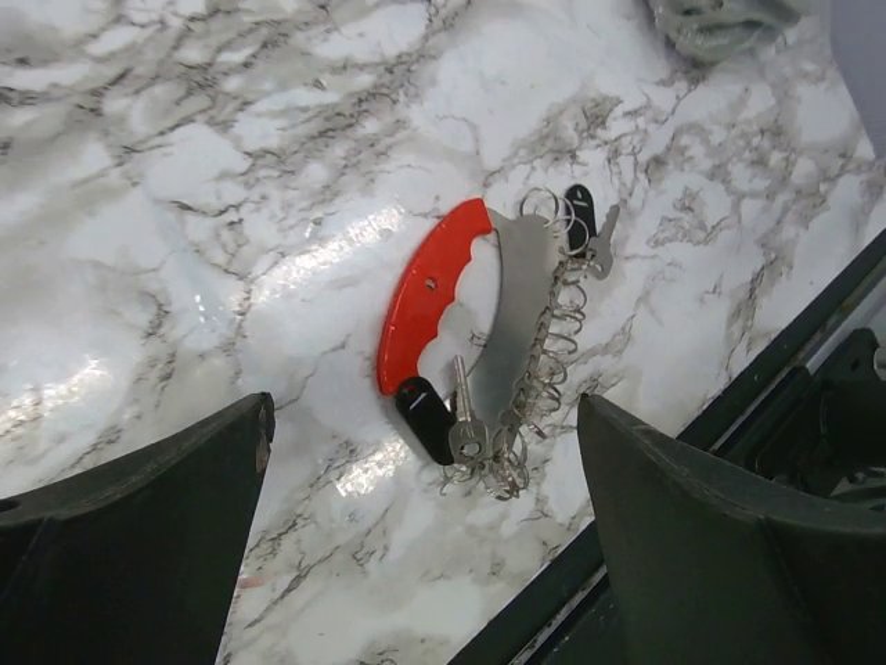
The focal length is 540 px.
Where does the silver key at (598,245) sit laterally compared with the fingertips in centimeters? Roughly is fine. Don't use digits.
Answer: Ten centimetres right
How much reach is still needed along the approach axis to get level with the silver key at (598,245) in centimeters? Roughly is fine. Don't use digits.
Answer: Eighteen centimetres
